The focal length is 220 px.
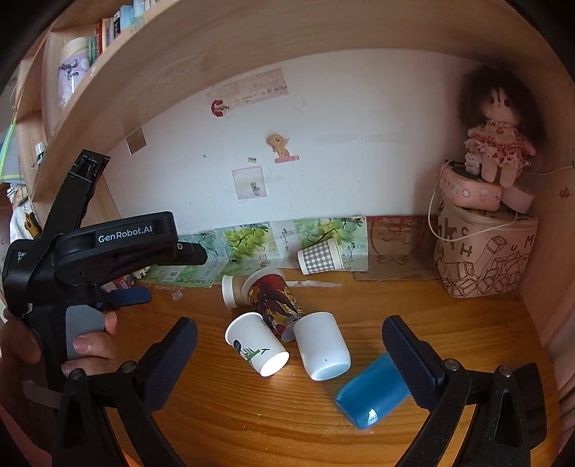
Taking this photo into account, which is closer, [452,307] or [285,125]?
[452,307]

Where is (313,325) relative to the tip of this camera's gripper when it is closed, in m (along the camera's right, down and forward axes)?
(0.030, 0.065, 0.175)

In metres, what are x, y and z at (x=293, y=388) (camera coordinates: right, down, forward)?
(0.004, 0.194, 0.278)

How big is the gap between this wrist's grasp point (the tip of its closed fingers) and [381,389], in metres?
0.168

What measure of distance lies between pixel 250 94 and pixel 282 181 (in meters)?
0.195

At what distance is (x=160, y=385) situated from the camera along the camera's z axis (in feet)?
0.215

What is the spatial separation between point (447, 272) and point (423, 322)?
0.385 feet

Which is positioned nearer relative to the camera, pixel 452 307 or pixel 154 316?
pixel 452 307

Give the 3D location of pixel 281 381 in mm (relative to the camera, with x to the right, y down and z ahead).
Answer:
(-14, 190, 292)

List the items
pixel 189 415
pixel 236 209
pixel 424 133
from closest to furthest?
1. pixel 189 415
2. pixel 424 133
3. pixel 236 209

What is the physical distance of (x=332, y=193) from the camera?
0.427m

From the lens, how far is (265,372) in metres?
0.287

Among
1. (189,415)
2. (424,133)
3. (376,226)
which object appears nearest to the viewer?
(189,415)

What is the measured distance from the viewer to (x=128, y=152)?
18.26 inches

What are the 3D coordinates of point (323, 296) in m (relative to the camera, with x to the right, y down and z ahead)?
(0.063, 0.083, 0.420)

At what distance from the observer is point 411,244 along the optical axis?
1.458 ft

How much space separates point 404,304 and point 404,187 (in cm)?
22.3

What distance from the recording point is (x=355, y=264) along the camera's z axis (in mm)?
469

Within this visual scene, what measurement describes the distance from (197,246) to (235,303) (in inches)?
10.24

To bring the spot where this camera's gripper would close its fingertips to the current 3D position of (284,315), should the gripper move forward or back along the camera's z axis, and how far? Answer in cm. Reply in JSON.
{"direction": "forward", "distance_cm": 19.9}

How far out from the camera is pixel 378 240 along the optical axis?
1.510 ft

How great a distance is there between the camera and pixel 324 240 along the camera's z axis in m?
0.495

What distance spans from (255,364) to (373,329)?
0.193 m

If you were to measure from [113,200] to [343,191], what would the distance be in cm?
75.4

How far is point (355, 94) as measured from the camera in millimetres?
302

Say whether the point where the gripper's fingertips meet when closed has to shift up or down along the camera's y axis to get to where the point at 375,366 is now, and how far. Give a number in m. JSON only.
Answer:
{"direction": "down", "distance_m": 0.101}

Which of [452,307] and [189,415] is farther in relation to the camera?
[452,307]
